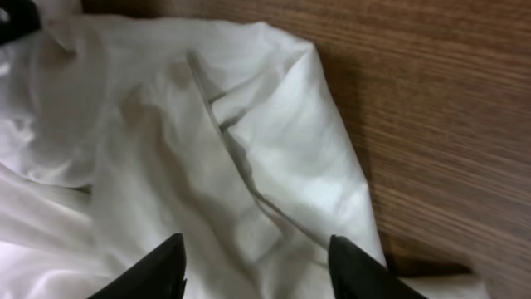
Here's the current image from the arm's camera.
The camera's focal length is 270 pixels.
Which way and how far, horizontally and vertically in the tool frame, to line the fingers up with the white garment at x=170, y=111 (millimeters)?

47 millimeters to the left; 32 millimeters up.

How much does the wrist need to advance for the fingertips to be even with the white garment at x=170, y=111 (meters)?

~0.059 meters.

